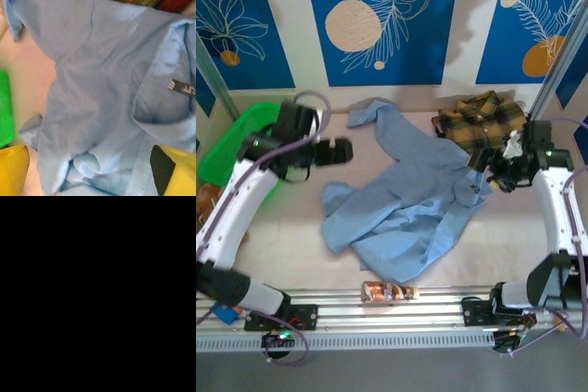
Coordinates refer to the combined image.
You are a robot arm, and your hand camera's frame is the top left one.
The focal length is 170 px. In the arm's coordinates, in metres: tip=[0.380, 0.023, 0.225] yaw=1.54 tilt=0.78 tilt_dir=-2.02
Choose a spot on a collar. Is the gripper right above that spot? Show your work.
Collar: at (174, 94)
Spot straight below the gripper: (180, 101)
Offset right in the image ≈ -0.008 m
Offset up in the image ≈ 0.010 m
Image right, in the arm's axes = (cos(yaw), sin(yaw)) = (cos(1.54), sin(1.54)) = (0.031, 1.000)
Image up, in the arm's axes = (-sin(yaw), cos(yaw)) = (-1.000, 0.031)
Move = offset right × image right + offset up × image up = -0.008 × (0.031, 1.000) + 0.010 × (-1.000, 0.031) = (-0.010, -0.008) m
Target = tip + move = (0.380, 0.023) + (-0.010, -0.008) = (0.370, 0.015) m
Distance to move = √((-0.010)² + (-0.008)²) = 0.013 m
Lined up (within 0.02 m)? 0.013 < 0.02, so yes
